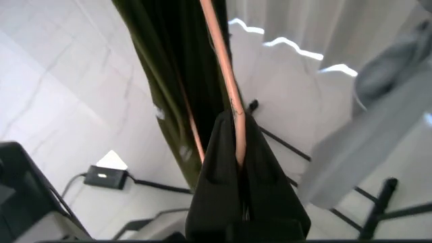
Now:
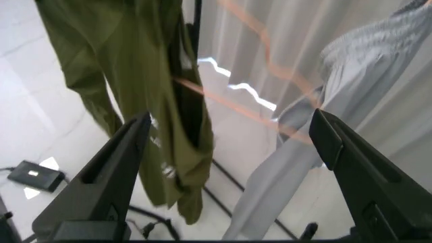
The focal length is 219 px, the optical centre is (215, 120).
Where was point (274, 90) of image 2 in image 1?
[318, 37]
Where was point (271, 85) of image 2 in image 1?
[313, 32]
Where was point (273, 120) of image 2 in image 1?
[322, 71]
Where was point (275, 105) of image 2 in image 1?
[321, 54]
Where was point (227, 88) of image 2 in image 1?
[263, 46]
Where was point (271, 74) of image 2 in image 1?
[312, 19]
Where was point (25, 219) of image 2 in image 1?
[108, 215]
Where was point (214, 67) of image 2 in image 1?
[243, 27]
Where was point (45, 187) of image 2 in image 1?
[115, 186]
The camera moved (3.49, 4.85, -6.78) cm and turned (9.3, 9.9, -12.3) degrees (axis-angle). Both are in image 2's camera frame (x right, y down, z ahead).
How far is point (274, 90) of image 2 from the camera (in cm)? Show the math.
Same point in image 1: (318, 37)
Lens distortion: small
With the camera's turn undone = (318, 37) rotated by (-9.3, -9.9, 12.3) degrees = (282, 97)
Parallax in x = 282 - 274 = 8 px, too small to triangulate
Depth by eye ~ 146.3 cm
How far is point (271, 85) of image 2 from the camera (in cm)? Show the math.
Same point in image 1: (313, 32)
Lens distortion: small
With the camera's turn undone = (313, 32) rotated by (-9.3, -9.9, 12.3) degrees = (279, 91)
Parallax in x = 279 - 271 = 8 px, too small to triangulate
Depth by eye ~ 145.4 cm
